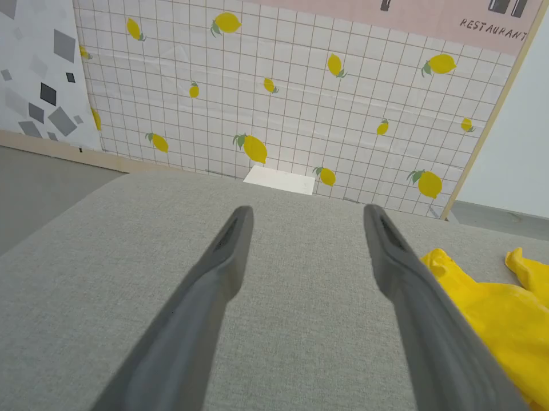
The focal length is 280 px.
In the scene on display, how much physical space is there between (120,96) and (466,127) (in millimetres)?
1069

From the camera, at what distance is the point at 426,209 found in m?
0.91

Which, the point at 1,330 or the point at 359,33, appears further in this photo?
the point at 359,33

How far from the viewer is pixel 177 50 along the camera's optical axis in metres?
0.80

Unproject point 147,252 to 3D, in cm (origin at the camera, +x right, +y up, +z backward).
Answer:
(-12.9, -4.8, -29.6)

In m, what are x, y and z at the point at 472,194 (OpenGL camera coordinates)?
(0.788, 0.045, -1.045)

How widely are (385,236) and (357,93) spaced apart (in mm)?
782

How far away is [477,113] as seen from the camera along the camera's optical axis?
724 mm

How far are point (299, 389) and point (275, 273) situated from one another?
0.347ft

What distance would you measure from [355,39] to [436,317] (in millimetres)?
806

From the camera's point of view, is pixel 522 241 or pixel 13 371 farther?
pixel 522 241

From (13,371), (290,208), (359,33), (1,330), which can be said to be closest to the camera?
(13,371)

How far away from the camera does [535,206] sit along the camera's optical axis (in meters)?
1.02

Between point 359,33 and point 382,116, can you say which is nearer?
point 359,33

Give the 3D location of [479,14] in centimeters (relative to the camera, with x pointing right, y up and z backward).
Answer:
(50.2, 47.1, -61.1)

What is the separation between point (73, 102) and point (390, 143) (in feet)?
3.45

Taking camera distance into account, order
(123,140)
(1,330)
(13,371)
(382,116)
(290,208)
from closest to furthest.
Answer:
1. (13,371)
2. (1,330)
3. (290,208)
4. (382,116)
5. (123,140)

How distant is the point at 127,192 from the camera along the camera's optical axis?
0.40 meters

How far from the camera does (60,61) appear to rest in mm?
886

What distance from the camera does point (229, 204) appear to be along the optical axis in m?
0.39

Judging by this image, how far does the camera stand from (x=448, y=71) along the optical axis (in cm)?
68.8

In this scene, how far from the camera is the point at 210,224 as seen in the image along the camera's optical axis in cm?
33.9

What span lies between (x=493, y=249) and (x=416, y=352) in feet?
1.31
